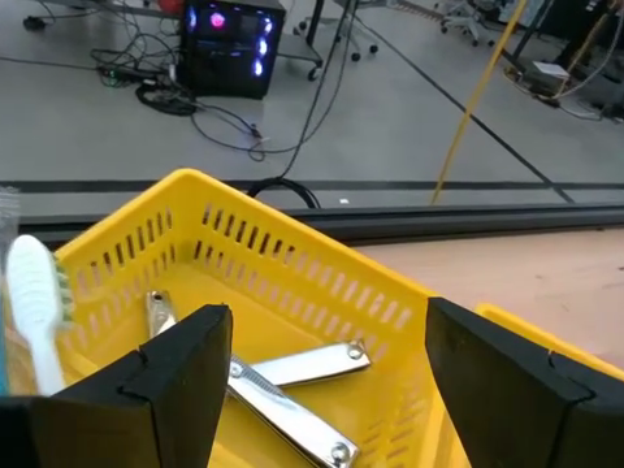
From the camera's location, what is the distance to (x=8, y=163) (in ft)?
4.840

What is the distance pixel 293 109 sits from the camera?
2396 millimetres

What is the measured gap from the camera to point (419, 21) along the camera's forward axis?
4.763 meters

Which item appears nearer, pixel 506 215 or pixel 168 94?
pixel 506 215

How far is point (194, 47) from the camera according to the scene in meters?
2.100

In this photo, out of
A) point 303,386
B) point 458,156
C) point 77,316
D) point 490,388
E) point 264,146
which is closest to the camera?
point 490,388

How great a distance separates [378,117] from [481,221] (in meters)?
2.414

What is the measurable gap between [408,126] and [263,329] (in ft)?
8.557

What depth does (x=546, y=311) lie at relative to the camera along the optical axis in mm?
304

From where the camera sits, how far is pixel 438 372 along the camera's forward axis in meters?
0.099

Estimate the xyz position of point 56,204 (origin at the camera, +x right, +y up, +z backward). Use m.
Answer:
(-0.879, 0.101, -1.394)

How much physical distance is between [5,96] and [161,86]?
69.2cm

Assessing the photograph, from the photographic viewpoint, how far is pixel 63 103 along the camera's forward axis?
72.20 inches

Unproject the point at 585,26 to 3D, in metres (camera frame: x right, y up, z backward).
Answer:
(2.435, 1.849, -3.882)

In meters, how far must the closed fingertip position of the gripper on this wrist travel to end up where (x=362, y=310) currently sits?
0.104

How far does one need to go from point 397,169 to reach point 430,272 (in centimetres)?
198.6

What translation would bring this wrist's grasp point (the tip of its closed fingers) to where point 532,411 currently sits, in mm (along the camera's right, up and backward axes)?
(31, -8, 42)

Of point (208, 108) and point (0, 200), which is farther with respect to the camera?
point (208, 108)

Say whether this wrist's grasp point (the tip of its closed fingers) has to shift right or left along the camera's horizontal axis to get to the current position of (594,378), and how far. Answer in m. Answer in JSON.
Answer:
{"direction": "right", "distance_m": 0.040}

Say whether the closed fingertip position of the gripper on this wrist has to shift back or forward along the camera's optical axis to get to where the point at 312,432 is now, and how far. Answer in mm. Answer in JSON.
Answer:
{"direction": "forward", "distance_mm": 62}

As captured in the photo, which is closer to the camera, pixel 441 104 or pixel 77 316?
pixel 77 316

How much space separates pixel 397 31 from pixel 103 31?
2.855 metres

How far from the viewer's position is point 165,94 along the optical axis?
2.101 m

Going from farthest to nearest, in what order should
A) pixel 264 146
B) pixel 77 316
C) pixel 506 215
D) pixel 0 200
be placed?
pixel 264 146, pixel 506 215, pixel 77 316, pixel 0 200

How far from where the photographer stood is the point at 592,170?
2.899 m

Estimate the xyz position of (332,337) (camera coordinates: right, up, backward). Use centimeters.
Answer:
(1.0, -5.5, -22.3)

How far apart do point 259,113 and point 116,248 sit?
2.186m
